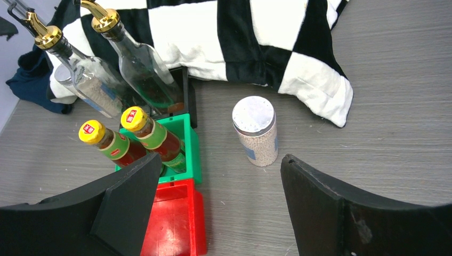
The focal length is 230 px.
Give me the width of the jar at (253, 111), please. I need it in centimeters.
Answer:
5.3 cm
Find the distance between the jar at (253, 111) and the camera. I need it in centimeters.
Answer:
30.8 cm
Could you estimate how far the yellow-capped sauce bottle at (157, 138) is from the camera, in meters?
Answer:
0.330 m
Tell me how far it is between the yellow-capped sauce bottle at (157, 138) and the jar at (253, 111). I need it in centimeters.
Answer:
14.1 cm
